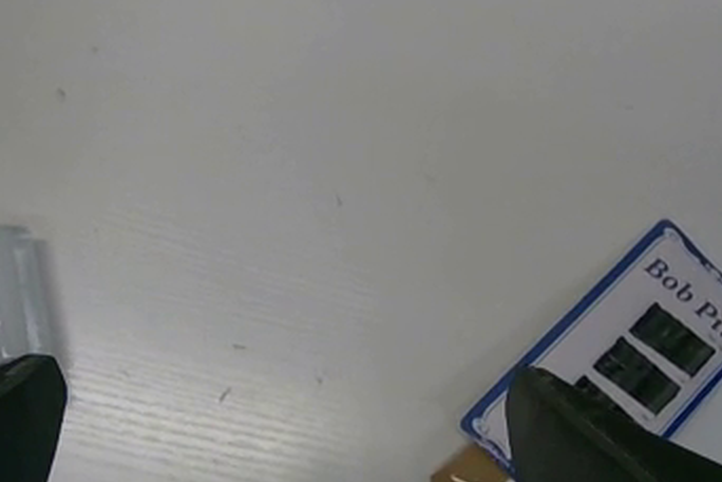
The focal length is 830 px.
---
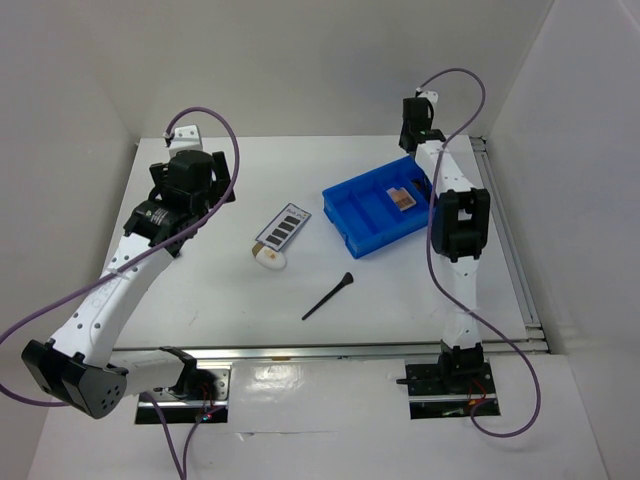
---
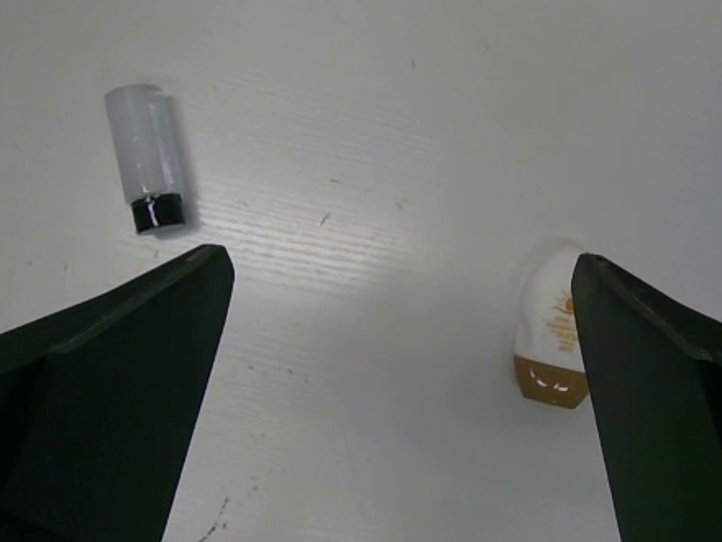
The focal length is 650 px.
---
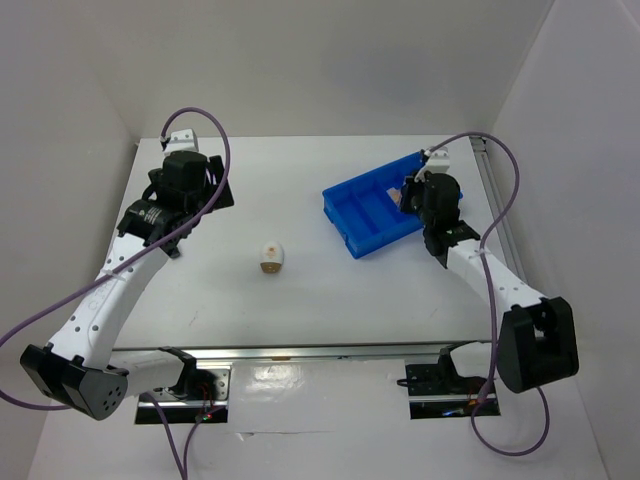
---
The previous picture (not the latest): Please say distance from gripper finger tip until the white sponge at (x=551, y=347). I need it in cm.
~27.3 centimeters

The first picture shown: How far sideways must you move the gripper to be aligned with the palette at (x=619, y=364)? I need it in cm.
16.0 centimeters right

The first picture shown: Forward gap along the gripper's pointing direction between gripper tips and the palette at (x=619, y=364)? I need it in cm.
~15.5 centimeters

